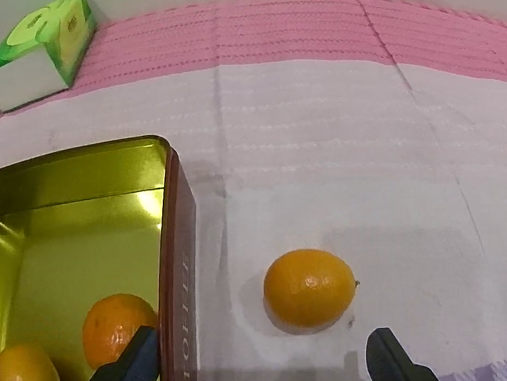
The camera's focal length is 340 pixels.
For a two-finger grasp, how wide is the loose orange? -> 4.0 cm
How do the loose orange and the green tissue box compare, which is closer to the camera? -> the loose orange
